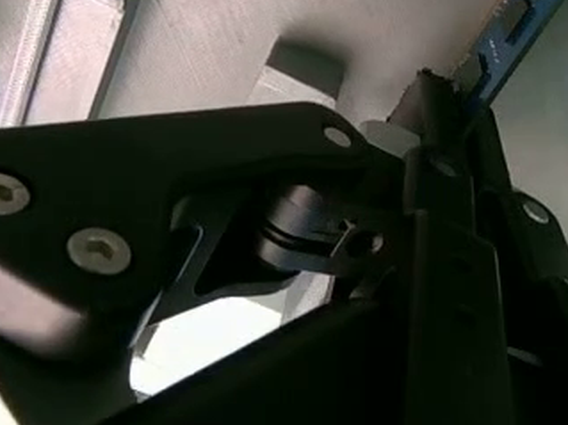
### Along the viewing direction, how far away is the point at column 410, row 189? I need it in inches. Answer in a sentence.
It's roughly 4.4 in from the lens.

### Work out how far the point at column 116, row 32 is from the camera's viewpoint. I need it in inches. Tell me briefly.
Depth: 6.0 in.

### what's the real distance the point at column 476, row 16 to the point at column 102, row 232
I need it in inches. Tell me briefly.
Just about 3.8 in.

